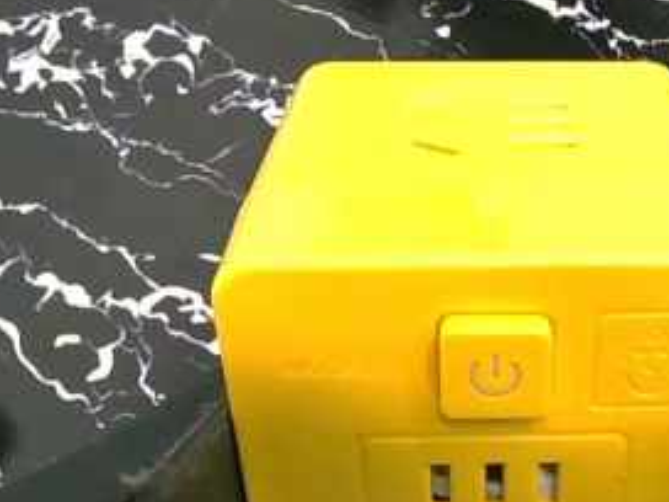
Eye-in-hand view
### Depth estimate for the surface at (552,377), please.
That's 4.0 inches.

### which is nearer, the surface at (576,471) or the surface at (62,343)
That's the surface at (576,471).

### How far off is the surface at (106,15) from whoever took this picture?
I'd estimate 19.1 inches.

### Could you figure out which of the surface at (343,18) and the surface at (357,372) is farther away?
That's the surface at (343,18).

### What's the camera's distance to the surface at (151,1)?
I'd say 19.0 inches.

